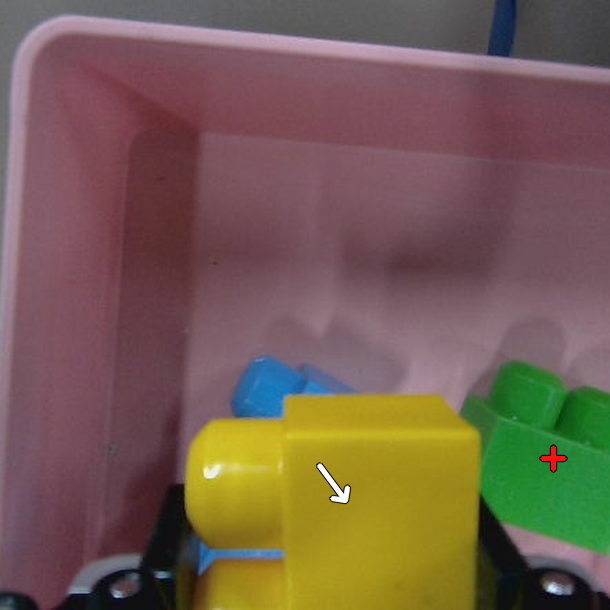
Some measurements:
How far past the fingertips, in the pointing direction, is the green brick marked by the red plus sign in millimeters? 72
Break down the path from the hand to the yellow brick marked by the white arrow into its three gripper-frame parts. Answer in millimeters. 1 right, then 15 up, then 26 back
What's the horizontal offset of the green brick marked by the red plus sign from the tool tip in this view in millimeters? 88 right
